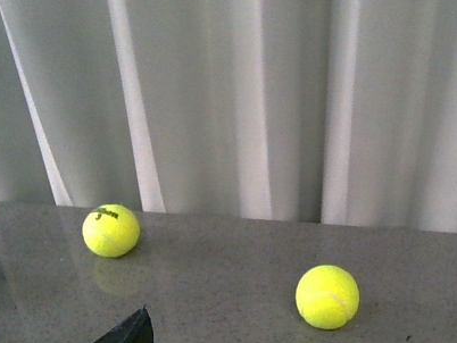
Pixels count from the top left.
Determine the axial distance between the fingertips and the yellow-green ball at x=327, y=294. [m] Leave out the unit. 0.281
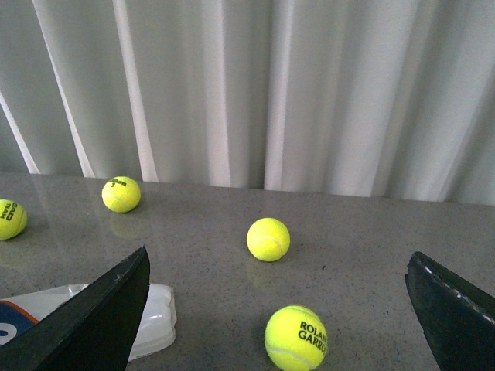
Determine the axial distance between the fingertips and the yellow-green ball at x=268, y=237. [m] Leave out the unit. 0.281
